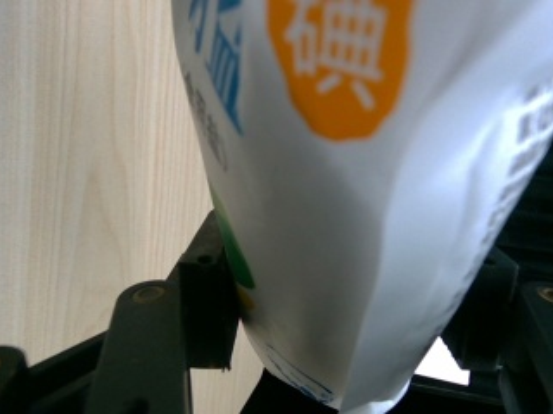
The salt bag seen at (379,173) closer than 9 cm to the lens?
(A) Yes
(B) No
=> A
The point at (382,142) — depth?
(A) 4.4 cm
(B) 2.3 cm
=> A
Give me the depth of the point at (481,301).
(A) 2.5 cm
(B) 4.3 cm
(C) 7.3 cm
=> C
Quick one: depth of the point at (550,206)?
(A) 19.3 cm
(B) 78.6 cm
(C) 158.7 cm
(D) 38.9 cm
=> C
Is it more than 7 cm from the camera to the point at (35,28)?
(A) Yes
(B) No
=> A
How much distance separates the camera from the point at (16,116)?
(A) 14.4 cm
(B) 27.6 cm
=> A
